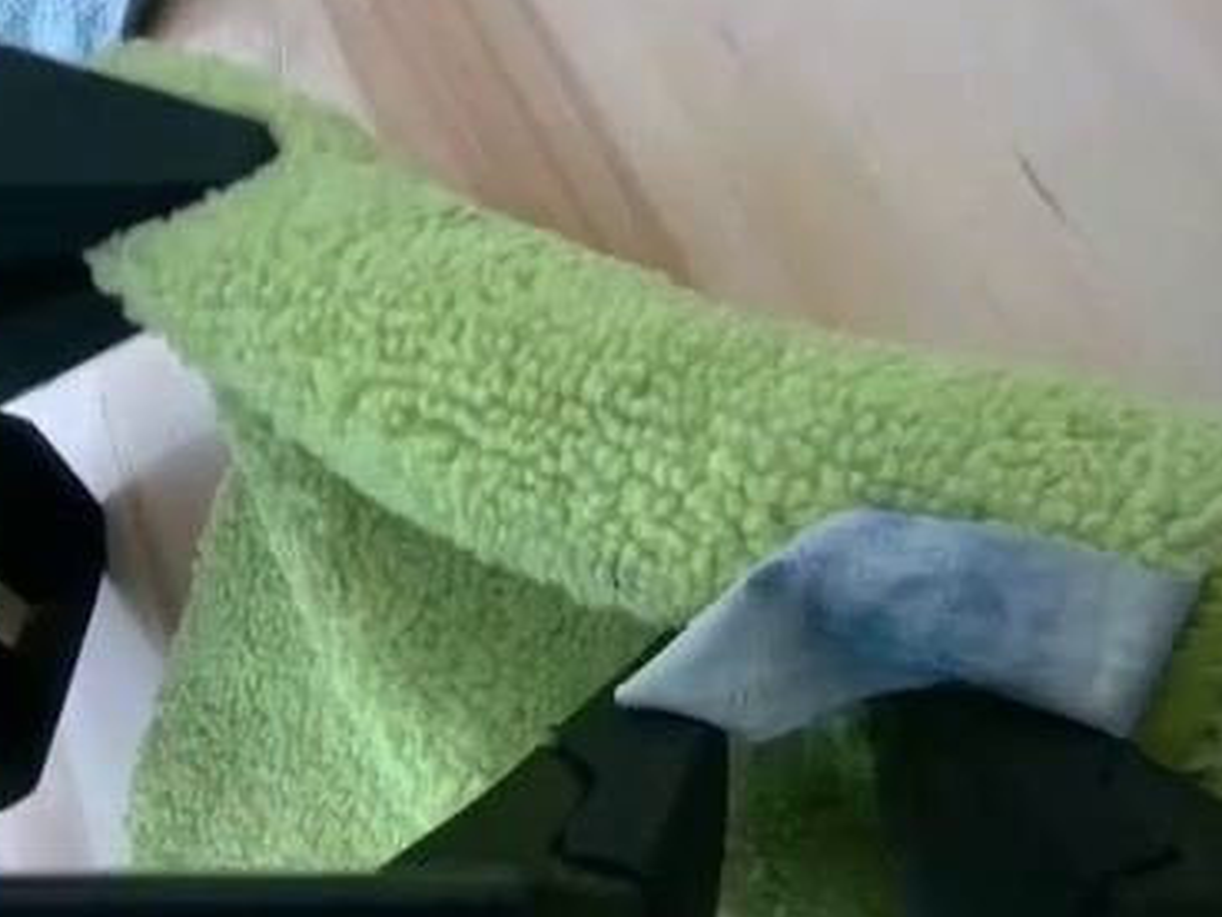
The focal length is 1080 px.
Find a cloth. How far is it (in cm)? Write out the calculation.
Position in the image: (904, 603)
Opposite edges: (688, 625), (1183, 621)
Apparent size = sqrt((1183 - 688)**2 + (625 - 621)**2) = 495 px
Actual size ~ 3.9 cm
Depth = focal length * actual size / apparent size = 1080 * 3.9 / 495 = 8.5 cm
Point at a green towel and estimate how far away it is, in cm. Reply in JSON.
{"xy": [536, 440], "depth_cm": 10.5}
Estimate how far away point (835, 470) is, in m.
0.097
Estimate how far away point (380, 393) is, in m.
0.111
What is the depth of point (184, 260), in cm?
12.2
